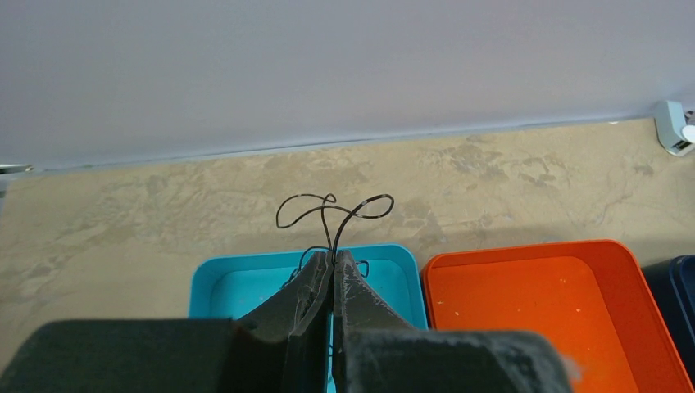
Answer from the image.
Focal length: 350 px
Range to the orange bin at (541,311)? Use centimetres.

33.0 centimeters

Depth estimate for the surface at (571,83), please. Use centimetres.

37.0 centimeters

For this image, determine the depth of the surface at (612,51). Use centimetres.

33.3 centimeters

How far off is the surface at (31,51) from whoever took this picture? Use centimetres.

25.8 centimeters

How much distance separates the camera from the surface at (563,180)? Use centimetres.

39.3 centimeters

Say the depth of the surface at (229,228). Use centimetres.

35.6 centimeters

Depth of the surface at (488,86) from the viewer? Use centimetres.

35.9 centimeters

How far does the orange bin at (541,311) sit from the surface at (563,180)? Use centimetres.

15.4 centimeters

